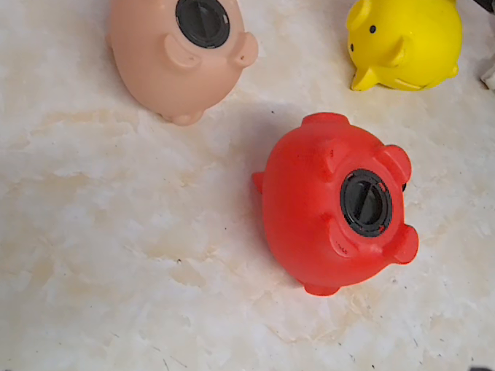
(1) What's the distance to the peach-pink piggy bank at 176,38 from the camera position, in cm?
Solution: 33.6 centimeters.
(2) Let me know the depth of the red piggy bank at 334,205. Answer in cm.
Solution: Roughly 32.0 centimeters from the viewpoint.
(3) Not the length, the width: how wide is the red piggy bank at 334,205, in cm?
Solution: Approximately 11.5 centimeters.
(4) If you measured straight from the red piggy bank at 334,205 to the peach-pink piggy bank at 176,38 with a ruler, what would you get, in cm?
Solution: I get 15.0 centimeters.
